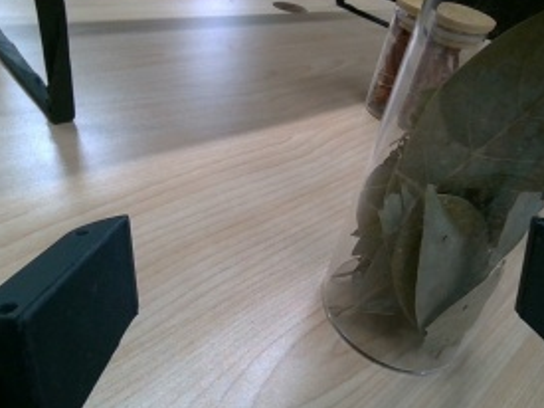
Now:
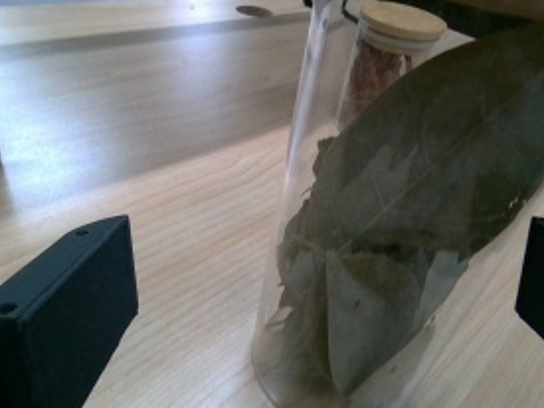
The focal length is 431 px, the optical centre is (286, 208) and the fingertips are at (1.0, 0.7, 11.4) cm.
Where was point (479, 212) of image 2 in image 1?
out of view
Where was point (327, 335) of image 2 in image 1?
[417, 265]
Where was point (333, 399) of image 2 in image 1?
[402, 339]
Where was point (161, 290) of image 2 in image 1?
[234, 241]
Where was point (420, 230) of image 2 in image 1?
[504, 174]
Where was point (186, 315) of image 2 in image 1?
[260, 264]
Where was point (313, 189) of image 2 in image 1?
[406, 138]
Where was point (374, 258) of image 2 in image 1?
[459, 200]
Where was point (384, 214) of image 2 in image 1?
[473, 159]
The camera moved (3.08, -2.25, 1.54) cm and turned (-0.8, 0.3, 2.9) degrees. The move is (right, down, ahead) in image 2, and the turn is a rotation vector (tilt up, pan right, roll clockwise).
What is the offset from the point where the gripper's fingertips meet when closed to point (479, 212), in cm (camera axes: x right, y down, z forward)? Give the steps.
Match in image 1: out of view, so can't triangulate
Estimated depth ≈ 9.4 cm
Right of the camera = (x - centre x) * depth / focal length = (479 - 286) * 9.4 / 431 = 4.2 cm
Down from the camera = (y - centre y) * depth / focal length = (212 - 208) * 9.4 / 431 = 0.1 cm
Offset = (right, down, depth) - fingertips = (4.2, 0.1, 9.4) - (1.0, 0.7, 11.4) = (3.2, -0.6, -2.0) cm
Is that point where the fingertips would close? maybe
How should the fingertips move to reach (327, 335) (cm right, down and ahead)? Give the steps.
Match in image 1: (417, 265)
Lens distortion: small
With the camera's turn undone = (417, 265) rotated by (0.8, -0.3, -2.9) degrees = (417, 252)
Shift in x = 417 - 327 = 90 px
Pixels from centre = 417 - 286 = 131 px
Depth = (focal length * move right - pixels from centre * move ahead) / shift = (431 * 3.08 - 131 * 1.54) / 90 = (1327.48 - 201.74) / 90 = 1125.74 / 90 = 12.5 cm
Right of the camera = (x - centre x) * depth / focal length = (327 - 286) * 12.5 / 431 = 1.2 cm
Down from the camera = (y - centre y) * depth / focal length = (335 - 208) * 12.5 / 431 = 3.7 cm
Offset = (right, down, depth) - fingertips = (1.2, 3.7, 12.5) - (1.0, 0.7, 11.4) = (0.2, 3.0, 1.1) cm
Is that point where the fingertips would close? no
